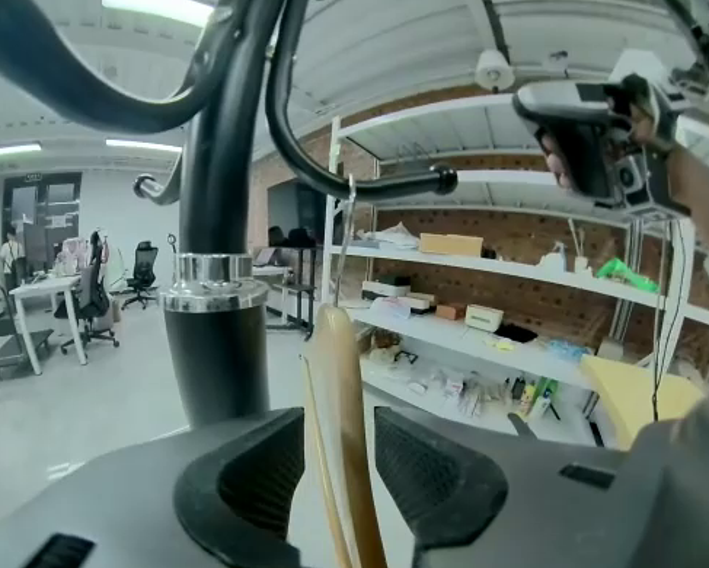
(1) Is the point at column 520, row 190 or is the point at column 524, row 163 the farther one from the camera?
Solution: The point at column 524, row 163
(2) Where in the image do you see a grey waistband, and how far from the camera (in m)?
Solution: I don't see a grey waistband.
